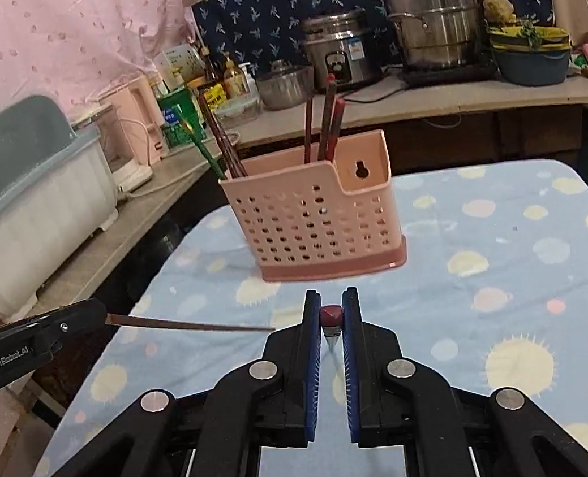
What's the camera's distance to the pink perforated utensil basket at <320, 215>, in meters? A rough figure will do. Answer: 0.37 m
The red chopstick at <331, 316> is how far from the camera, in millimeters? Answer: 121 mm
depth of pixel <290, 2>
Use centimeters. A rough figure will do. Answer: 115 cm
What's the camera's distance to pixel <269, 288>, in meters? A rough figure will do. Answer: 0.44 m
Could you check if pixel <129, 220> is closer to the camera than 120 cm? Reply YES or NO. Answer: YES
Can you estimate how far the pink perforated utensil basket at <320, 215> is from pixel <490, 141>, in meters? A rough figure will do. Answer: 0.71 m
